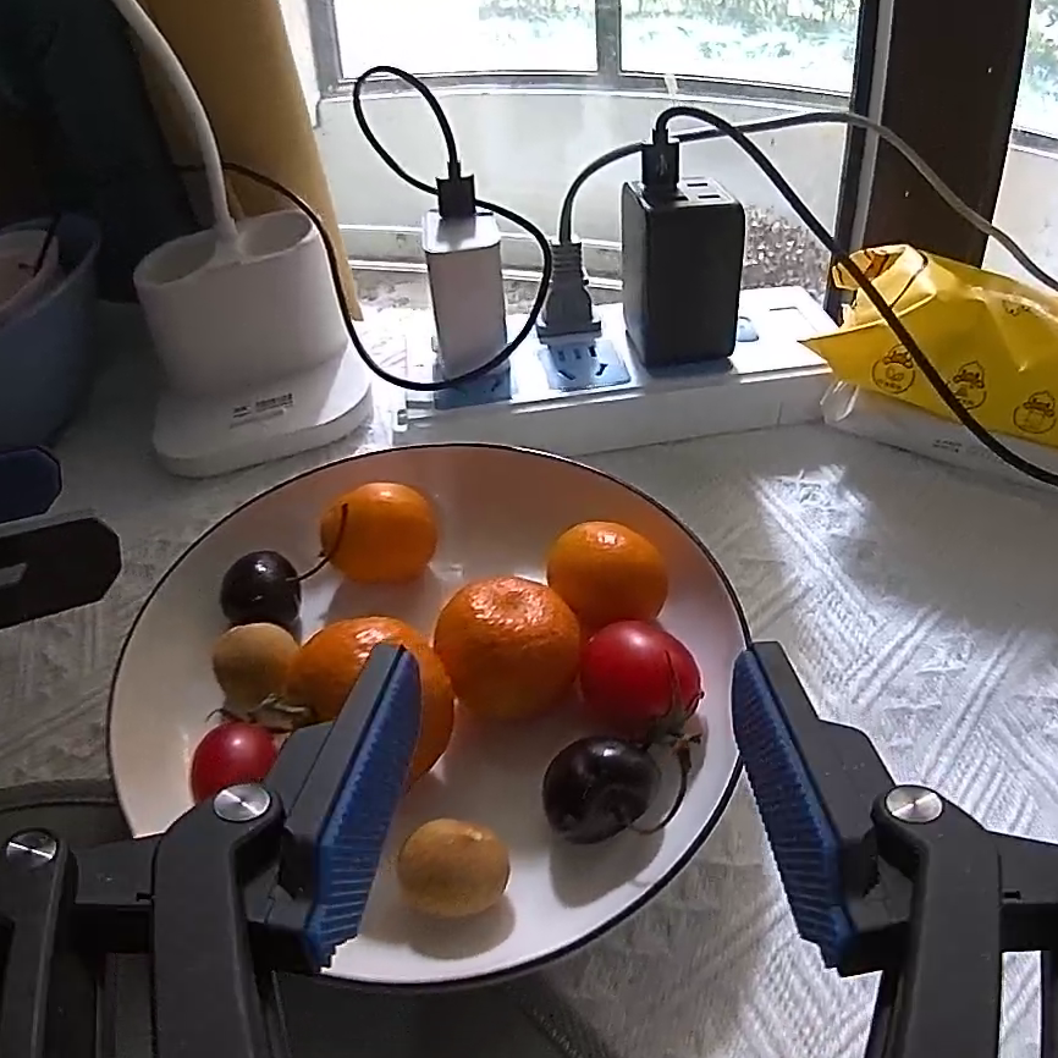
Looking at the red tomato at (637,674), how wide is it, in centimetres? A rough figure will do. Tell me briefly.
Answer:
The span of the red tomato at (637,674) from edge to edge is 3 cm.
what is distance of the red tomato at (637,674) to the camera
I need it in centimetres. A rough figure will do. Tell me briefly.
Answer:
From where the picture was taken, the red tomato at (637,674) is about 18 cm away.
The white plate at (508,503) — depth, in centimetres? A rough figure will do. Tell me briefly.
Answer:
Along the camera's viewing axis, the white plate at (508,503) is 25 cm out.
